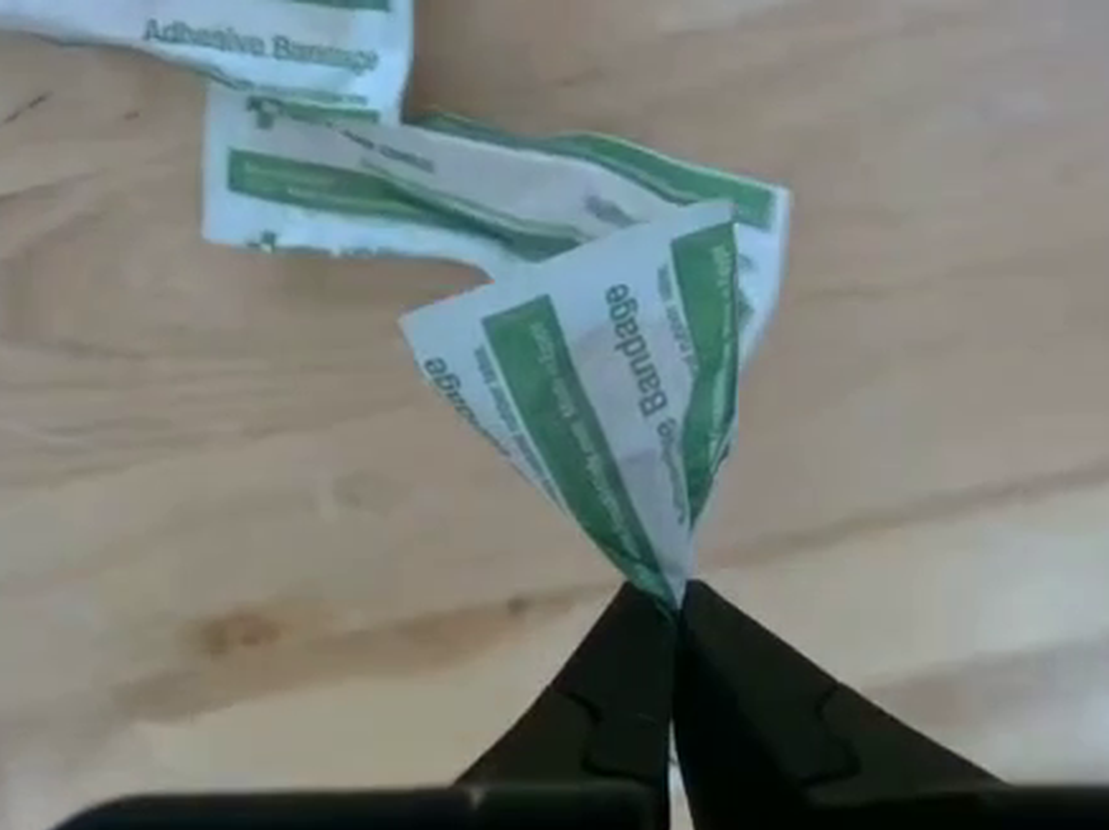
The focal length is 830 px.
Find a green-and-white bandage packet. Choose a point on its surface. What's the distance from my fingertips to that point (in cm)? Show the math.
Where the fingertips would meet: at (659, 608), depth ≈ 11.0 cm
Green-and-white bandage packet: at (579, 356), depth ≈ 9.4 cm
Forward = object depth − fingertip depth = 9.4 − 11.0 = -1.6 cm
Right of the fingertips ≈ -1.0 cm
Down from the fingertips ≈ -3.1 cm
Straight-line distance = √(forward² + right² + down²) = √((-1.6)² + (-1.0)² + (-3.1)²) = 3.6 cm
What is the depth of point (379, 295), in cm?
13.5
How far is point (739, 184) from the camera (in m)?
0.13
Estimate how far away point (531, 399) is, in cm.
9.4
